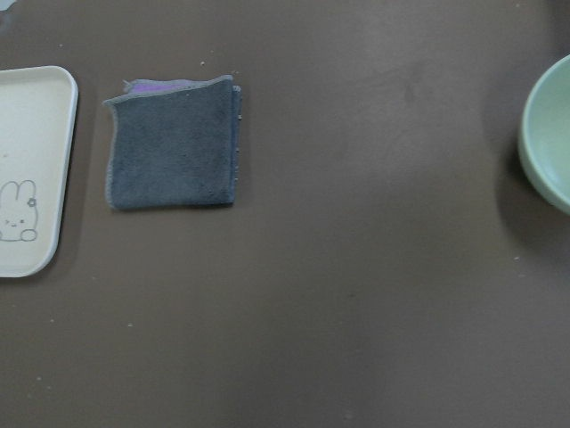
- From this photo, how wide is the grey cloth near (174, 144) in cm? A rough figure will do.
- about 13 centimetres
- How do the green bowl near (552, 134) and the grey cloth near (174, 144) compare, which is closer to the camera?
- the green bowl
- Find the real distance, not the image one, between the grey cloth near (174, 144) and the green bowl near (552, 134). (Unit: cm) A rough figure will do.
- about 33 centimetres
